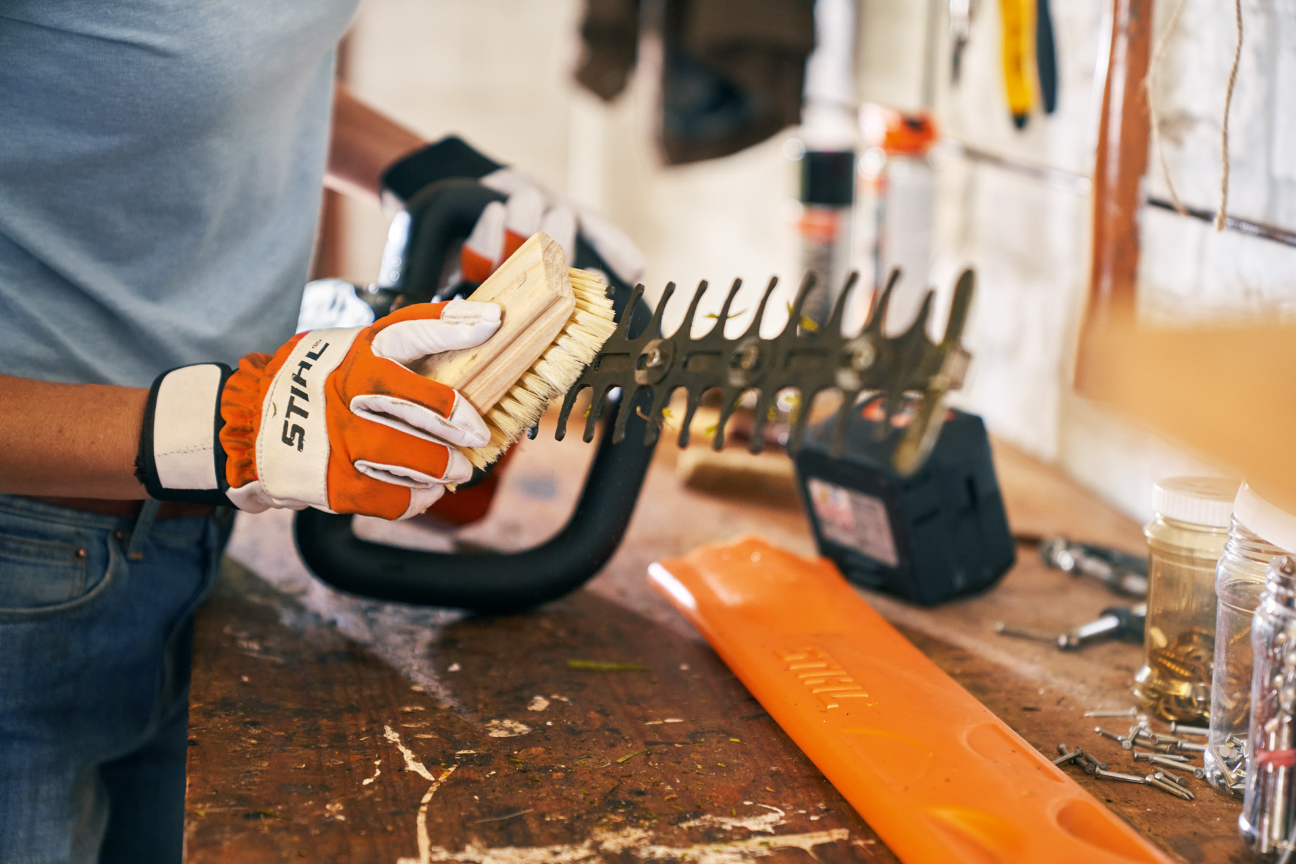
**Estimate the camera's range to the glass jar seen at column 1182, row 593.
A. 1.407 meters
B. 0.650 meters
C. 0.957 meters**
C. 0.957 meters

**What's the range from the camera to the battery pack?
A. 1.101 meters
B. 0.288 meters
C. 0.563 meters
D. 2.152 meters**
A. 1.101 meters

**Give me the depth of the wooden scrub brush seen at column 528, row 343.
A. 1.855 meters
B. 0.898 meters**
B. 0.898 meters

